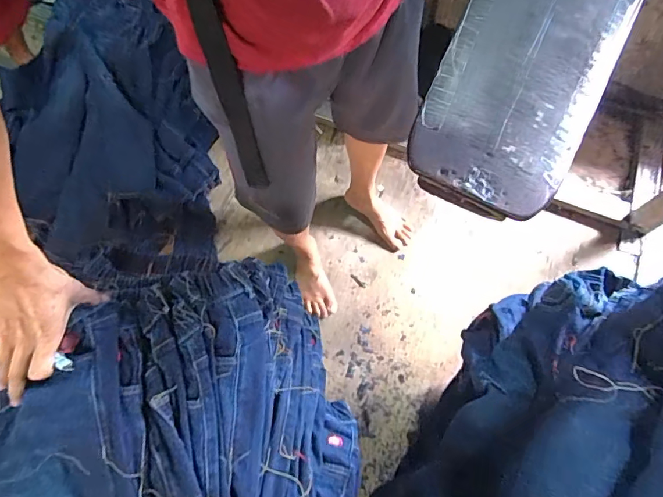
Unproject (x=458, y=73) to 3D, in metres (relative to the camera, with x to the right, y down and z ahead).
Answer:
(0.142, -0.196, 0.490)

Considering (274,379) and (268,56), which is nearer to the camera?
(268,56)

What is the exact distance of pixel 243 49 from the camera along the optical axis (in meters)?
0.525

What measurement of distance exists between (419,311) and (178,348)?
0.842m

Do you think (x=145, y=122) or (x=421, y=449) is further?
(x=145, y=122)

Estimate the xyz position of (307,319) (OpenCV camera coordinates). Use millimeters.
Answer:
(-38, 114, 764)

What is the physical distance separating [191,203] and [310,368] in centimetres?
85.9

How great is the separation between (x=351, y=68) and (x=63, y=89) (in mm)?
993

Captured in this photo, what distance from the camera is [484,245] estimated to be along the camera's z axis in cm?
139.7

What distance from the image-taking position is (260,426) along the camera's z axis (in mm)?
616

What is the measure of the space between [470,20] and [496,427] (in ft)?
1.904

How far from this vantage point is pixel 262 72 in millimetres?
570

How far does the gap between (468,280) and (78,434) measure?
41.68 inches

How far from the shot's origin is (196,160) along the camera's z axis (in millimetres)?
1428

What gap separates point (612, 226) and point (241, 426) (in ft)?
4.077

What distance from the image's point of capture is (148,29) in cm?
118.5

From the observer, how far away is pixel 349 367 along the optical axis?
1.268 metres

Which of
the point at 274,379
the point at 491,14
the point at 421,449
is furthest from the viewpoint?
the point at 421,449

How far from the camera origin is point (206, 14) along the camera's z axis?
1.559 ft

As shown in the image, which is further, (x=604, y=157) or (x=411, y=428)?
(x=604, y=157)

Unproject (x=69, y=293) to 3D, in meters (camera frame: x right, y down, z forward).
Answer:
(-0.321, 0.052, 0.582)

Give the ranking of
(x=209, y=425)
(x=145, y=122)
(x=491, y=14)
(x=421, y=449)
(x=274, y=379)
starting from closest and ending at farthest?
(x=491, y=14) < (x=209, y=425) < (x=274, y=379) < (x=421, y=449) < (x=145, y=122)

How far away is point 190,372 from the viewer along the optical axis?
0.588 m
